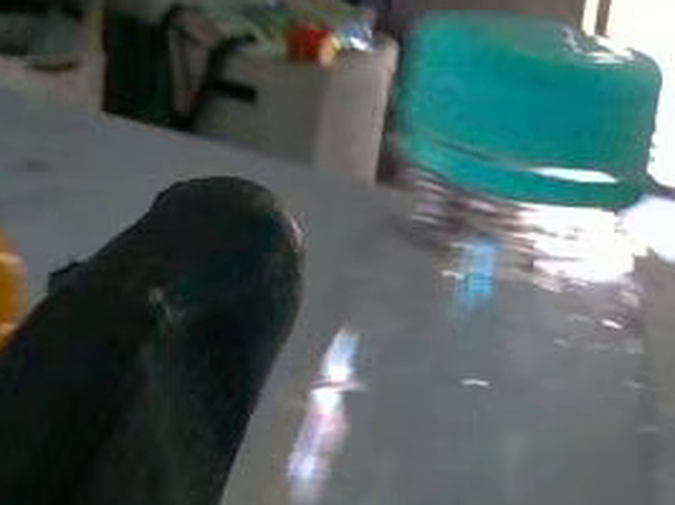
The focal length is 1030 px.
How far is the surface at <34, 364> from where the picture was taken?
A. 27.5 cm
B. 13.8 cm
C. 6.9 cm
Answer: C
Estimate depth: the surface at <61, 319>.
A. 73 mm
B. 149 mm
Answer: A
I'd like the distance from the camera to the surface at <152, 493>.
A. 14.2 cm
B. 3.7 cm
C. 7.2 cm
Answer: C
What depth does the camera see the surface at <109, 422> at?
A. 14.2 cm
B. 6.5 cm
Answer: B
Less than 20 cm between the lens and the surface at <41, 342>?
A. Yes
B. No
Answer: A
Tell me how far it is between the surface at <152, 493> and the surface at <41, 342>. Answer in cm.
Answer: 1.2 cm.
